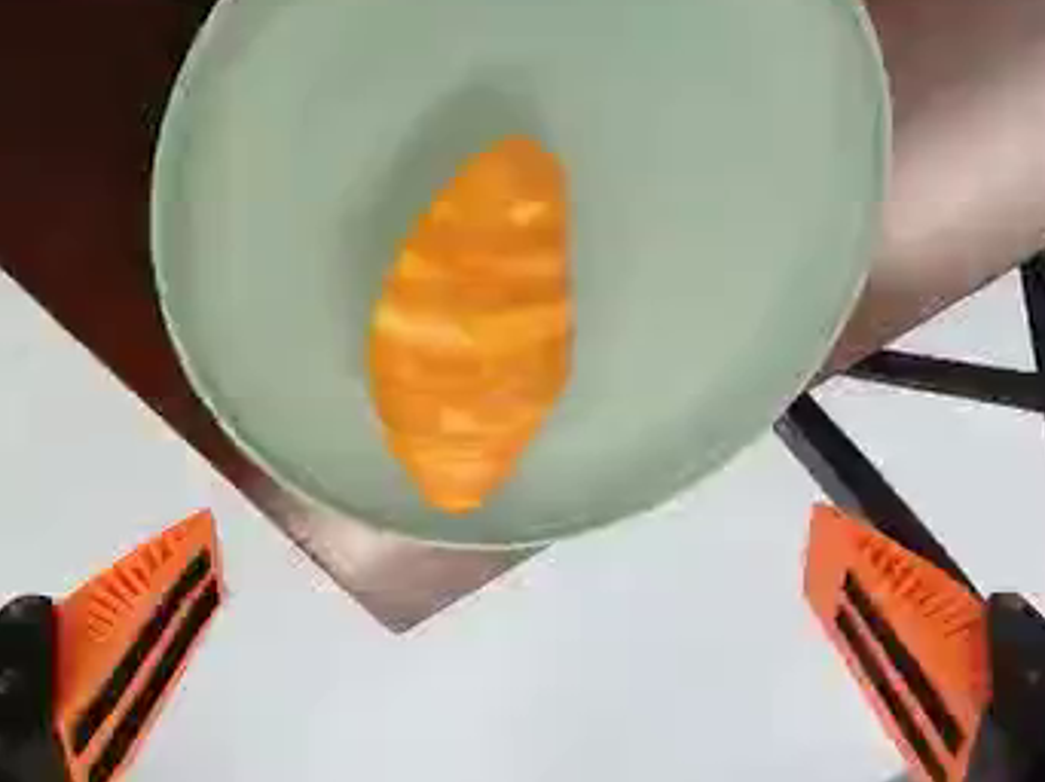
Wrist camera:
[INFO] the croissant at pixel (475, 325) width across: 6.5 cm
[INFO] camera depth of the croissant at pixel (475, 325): 23.2 cm
